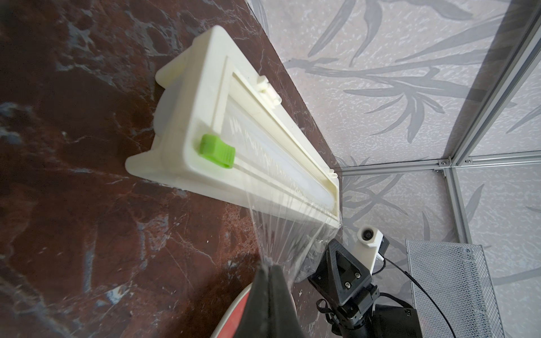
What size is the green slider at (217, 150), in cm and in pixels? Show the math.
Actual size ≈ 1.9 cm
Opposite edges: (200, 142), (234, 158)
Apparent size = sqrt((234 - 200)^2 + (158 - 142)^2) = 38 px
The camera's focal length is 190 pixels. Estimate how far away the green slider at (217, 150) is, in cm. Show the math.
Distance = focal length * actual size / apparent size = 190 * 1.9 / 38 = 9.5 cm
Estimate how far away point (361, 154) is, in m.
0.771
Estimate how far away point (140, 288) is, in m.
0.139
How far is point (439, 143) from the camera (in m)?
0.638
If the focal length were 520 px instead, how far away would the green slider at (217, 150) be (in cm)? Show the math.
Distance = focal length * actual size / apparent size = 520 * 1.9 / 38 = 26.0 cm
